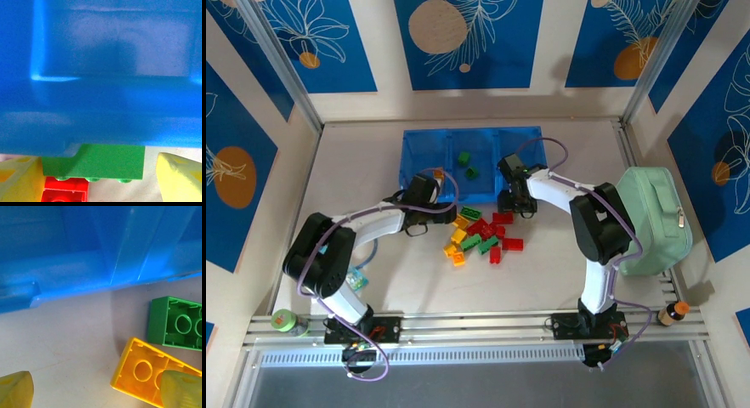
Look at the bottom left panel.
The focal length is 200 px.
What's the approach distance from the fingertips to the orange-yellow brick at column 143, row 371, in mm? 21 millimetres
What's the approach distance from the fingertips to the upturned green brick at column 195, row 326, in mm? 43 millimetres
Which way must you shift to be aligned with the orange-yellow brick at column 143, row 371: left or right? right
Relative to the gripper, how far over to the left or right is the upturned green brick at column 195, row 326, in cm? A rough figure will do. 7 centimetres to the right
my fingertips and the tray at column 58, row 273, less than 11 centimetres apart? yep
